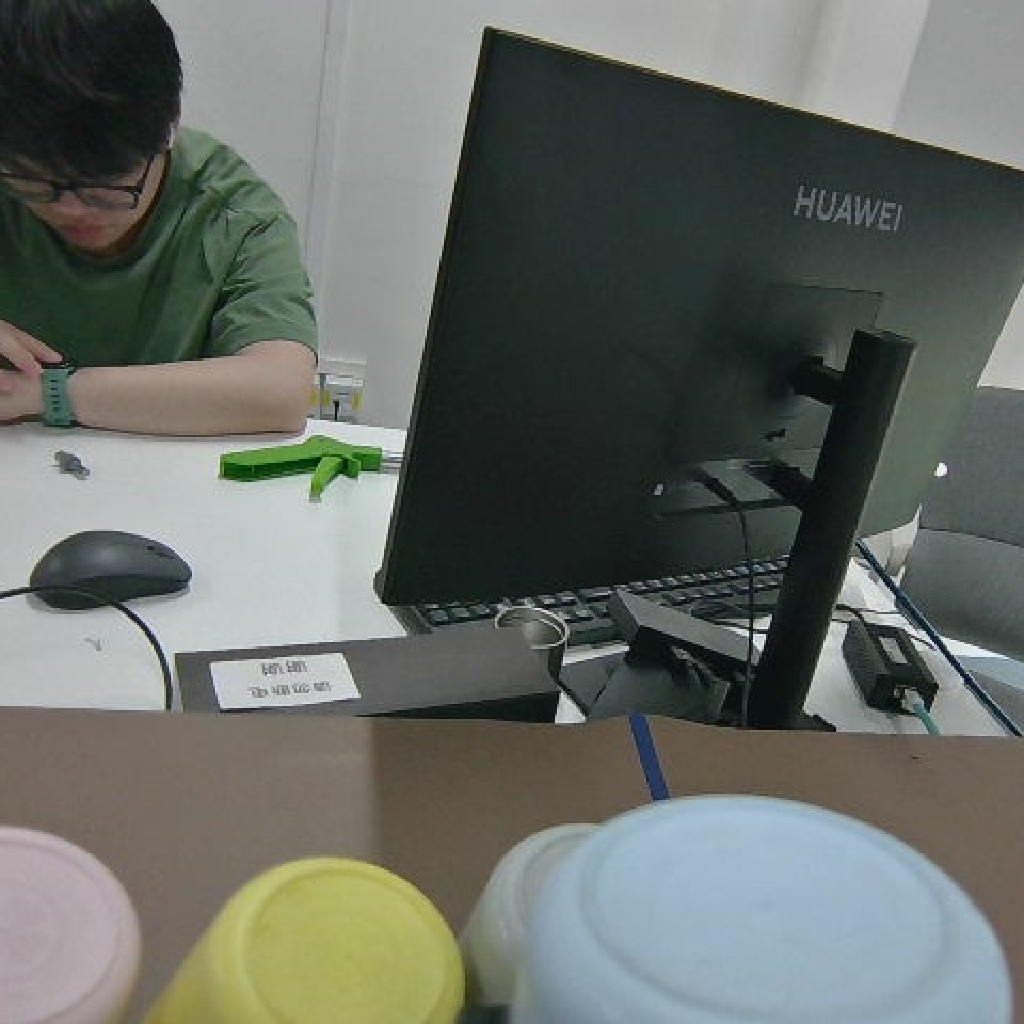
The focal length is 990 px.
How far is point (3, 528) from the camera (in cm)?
80.1
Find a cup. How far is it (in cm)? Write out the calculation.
Pixel: (325, 939)
Edges: (199, 940), (453, 940)
Apparent size = 453 - 199 = 254 px
Real size ≈ 5.4 cm
Depth = focal length * real size / apparent size = 990 * 5.4 / 254 = 21.0 cm
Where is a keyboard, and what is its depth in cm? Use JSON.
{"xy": [713, 596], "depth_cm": 93.5}
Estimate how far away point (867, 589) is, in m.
1.06
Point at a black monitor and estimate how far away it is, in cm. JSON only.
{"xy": [666, 244], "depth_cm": 54.9}
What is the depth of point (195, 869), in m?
0.42
